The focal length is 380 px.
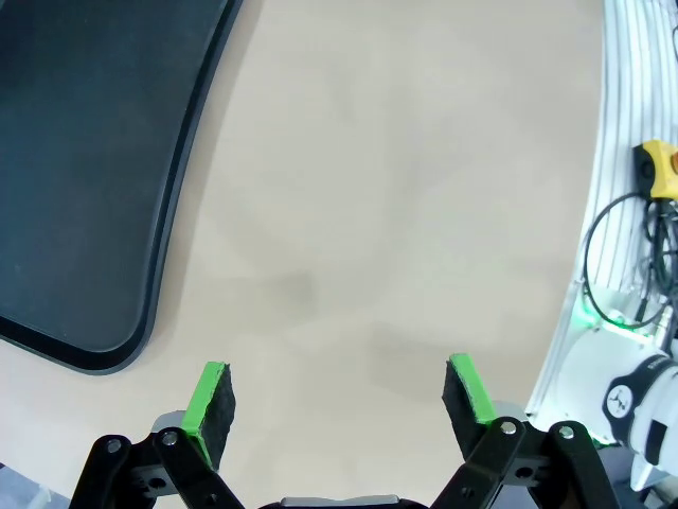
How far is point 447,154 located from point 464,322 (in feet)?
0.411

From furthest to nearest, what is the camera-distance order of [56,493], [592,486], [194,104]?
[56,493] > [194,104] > [592,486]

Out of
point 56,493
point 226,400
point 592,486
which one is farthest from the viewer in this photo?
point 56,493

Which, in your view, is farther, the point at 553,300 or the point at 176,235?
the point at 553,300

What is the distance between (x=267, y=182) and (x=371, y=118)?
0.275ft

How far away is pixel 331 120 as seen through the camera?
0.814 feet

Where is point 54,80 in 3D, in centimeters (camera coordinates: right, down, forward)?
(-21.9, -14.1, 21.4)

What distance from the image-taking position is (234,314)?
0.255 meters

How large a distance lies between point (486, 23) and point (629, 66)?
0.393 meters

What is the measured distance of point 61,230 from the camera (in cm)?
23.0

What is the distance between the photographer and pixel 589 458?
0.250ft

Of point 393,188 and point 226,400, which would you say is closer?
point 226,400

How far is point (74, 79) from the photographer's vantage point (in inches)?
8.54

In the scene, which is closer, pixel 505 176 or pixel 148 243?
pixel 148 243

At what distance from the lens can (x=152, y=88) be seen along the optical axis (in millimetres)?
227

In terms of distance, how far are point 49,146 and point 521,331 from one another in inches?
15.68

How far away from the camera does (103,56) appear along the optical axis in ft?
0.716

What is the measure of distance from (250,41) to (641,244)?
575mm

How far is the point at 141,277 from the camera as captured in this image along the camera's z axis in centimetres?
24.2

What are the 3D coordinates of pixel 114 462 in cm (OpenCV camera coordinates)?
(-5.6, 5.1, 7.6)

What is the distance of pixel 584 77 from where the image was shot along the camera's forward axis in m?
0.267

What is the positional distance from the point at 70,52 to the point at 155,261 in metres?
0.185

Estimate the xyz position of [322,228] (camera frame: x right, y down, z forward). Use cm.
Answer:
(-1.0, -2.2, 25.6)
